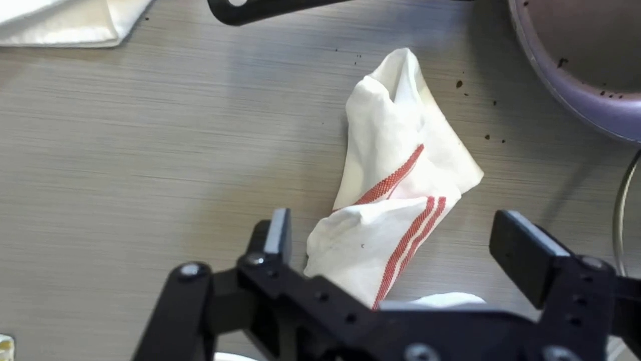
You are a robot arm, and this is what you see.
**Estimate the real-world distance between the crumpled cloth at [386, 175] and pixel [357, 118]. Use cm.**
4.9 centimeters.

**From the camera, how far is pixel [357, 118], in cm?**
27.6 centimeters.

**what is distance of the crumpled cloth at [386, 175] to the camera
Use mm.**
261 millimeters.

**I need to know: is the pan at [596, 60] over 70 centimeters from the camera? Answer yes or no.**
No.

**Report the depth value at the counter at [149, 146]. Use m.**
0.321 meters.

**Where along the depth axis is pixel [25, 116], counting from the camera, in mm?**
312 millimeters.

